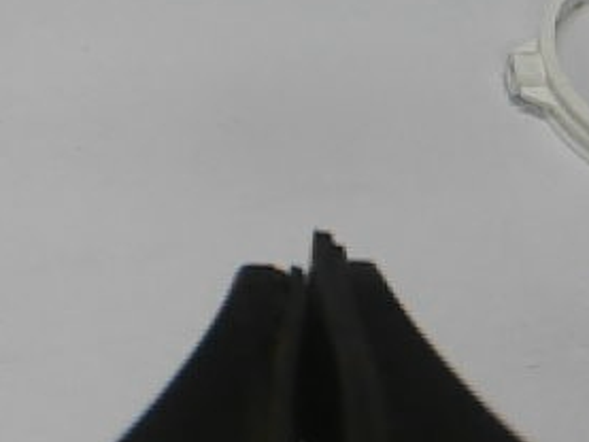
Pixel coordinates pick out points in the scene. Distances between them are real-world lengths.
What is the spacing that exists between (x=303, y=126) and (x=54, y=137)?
9.8 centimetres

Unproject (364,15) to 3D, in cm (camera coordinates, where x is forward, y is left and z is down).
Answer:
(45.2, -3.1, -9.0)

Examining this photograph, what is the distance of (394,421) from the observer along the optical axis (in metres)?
0.09

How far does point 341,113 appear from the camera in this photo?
1.386 feet

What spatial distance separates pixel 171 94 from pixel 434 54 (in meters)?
0.11

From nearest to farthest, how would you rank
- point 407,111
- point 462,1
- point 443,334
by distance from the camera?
point 443,334, point 407,111, point 462,1

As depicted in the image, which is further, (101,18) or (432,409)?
(101,18)

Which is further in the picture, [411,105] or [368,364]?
[411,105]

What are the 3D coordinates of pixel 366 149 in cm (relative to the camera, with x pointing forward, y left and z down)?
(41.4, -2.9, -2.8)

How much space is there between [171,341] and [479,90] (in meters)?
0.17

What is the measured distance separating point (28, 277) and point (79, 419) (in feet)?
0.18

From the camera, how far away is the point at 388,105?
1.396ft

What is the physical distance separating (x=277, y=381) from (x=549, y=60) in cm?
35.1

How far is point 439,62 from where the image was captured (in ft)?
1.44

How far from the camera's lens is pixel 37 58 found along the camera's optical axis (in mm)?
429

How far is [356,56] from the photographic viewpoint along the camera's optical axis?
1.440 ft

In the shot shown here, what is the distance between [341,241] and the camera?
1.287 feet

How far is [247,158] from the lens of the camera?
0.41 metres

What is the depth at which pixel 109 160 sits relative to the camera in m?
0.41

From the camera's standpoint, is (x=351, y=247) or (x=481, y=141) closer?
(x=351, y=247)

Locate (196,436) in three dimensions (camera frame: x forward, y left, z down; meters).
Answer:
(0.085, 0.008, 0.017)

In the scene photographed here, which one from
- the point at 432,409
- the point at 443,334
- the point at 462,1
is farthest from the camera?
the point at 462,1

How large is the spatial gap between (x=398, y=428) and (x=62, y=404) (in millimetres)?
285
